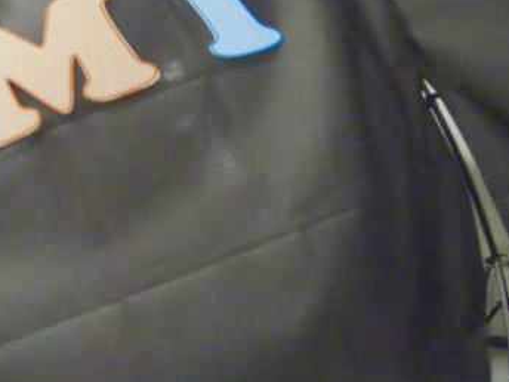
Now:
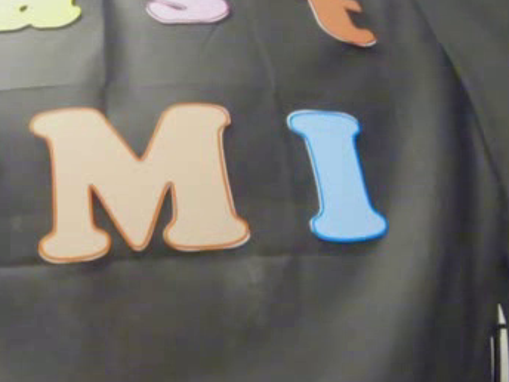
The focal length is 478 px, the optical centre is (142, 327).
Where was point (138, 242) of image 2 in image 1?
[64, 106]
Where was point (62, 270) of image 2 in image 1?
[9, 152]
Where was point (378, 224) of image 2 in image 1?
[272, 34]
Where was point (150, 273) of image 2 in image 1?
[84, 128]
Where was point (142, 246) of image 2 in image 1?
[69, 109]
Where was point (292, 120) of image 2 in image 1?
out of view
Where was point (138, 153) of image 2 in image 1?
[37, 42]
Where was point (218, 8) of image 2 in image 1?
out of view
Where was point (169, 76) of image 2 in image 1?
out of view
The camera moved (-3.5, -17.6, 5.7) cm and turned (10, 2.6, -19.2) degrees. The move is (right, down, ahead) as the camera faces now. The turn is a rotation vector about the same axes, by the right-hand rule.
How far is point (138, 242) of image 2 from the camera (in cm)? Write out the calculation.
Match in image 1: (64, 106)
Lens distortion: too large to triangulate
Depth by eye: about 75.6 cm
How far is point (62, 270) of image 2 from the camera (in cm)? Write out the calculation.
Match in image 1: (9, 152)
Lens distortion: too large to triangulate
Depth by eye: about 75.0 cm
